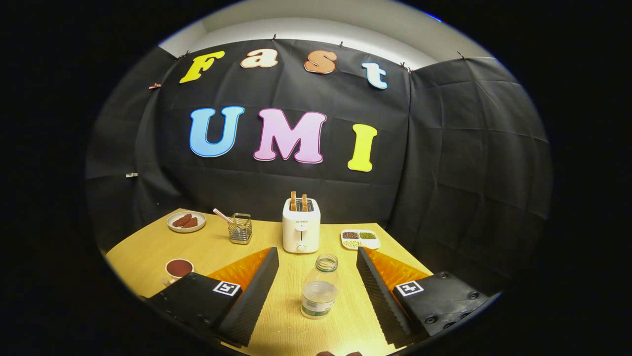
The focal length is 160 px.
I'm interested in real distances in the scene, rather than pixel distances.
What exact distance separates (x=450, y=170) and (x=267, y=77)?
1.206 m

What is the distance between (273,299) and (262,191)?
0.595 metres

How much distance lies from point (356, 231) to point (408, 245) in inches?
21.45

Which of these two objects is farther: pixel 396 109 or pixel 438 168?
pixel 396 109

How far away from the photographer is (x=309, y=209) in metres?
0.541

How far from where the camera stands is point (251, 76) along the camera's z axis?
26.04 inches

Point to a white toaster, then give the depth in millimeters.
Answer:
(301, 225), 464 millimeters

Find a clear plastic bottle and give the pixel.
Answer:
(320, 287)

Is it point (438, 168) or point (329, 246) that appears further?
point (438, 168)

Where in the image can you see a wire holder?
(240, 228)

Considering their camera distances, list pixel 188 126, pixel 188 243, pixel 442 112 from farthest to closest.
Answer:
pixel 442 112 → pixel 188 126 → pixel 188 243

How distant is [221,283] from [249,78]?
1.026 m

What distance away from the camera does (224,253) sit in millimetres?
420

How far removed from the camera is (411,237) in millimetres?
880

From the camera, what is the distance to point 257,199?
77.3cm

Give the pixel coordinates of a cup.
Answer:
[178,269]

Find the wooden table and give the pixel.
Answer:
[148, 257]

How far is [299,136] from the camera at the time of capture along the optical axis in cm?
77.4

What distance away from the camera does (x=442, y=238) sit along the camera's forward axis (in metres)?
0.711

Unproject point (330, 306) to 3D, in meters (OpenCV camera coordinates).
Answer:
(0.018, 0.234, 0.197)

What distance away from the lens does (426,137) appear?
82.7 centimetres

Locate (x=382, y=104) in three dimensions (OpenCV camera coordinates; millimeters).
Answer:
(395, -579, 844)
